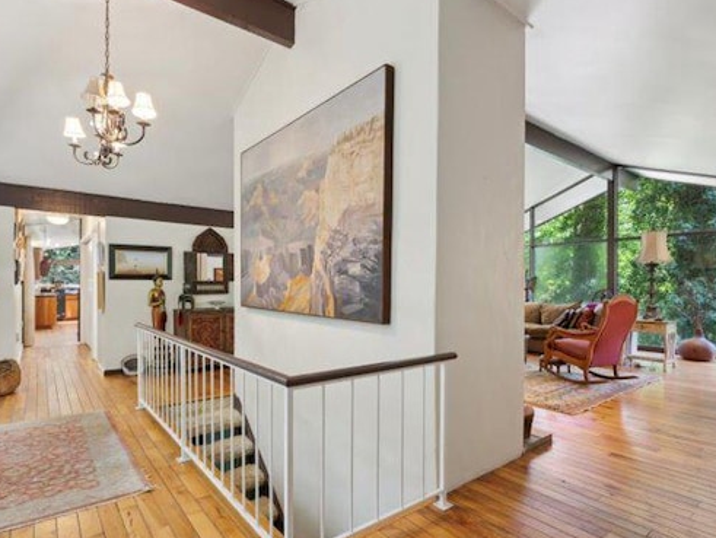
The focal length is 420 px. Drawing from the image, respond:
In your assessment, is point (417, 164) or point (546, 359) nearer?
point (417, 164)

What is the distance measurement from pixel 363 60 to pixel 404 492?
278 cm

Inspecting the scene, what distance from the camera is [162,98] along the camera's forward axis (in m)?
4.66

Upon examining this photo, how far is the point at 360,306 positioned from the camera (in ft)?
9.04

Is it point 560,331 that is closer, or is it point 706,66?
point 706,66

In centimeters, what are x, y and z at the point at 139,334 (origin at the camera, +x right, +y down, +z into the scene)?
(-222, 67, 425)

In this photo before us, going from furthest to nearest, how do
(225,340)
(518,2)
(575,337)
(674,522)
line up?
(225,340) > (575,337) > (518,2) > (674,522)

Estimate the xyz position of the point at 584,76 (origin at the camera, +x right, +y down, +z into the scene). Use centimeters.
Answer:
(194, -165, 371)

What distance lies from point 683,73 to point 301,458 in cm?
425

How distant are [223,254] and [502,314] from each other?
546cm

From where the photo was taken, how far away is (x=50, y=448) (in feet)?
10.7

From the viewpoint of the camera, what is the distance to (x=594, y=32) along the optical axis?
2951 millimetres

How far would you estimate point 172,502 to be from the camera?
7.89 feet

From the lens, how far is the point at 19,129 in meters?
4.69

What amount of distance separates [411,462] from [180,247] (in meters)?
5.56

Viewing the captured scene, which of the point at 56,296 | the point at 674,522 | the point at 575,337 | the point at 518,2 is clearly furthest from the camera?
the point at 56,296

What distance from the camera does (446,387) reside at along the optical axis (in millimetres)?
2376

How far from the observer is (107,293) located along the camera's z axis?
6.04 meters

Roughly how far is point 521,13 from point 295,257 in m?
2.36

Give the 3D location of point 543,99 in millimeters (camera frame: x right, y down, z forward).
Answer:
(1934, -1761, 4499)

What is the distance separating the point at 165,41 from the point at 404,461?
13.6 ft

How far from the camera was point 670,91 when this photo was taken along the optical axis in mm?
3621

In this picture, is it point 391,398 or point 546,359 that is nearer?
point 391,398
